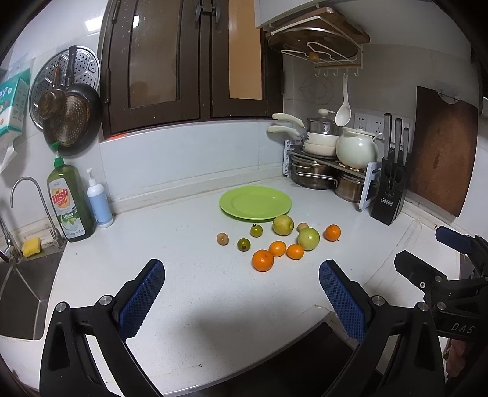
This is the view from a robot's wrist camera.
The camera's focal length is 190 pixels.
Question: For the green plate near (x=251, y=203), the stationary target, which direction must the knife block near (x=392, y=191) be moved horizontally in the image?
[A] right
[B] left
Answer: B

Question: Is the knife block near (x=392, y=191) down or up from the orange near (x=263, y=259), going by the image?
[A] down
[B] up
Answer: B

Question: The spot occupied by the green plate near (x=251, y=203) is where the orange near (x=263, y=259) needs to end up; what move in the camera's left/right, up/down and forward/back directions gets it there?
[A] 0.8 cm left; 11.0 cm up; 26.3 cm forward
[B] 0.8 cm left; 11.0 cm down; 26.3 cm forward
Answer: A

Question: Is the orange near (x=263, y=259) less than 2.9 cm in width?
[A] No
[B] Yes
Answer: A

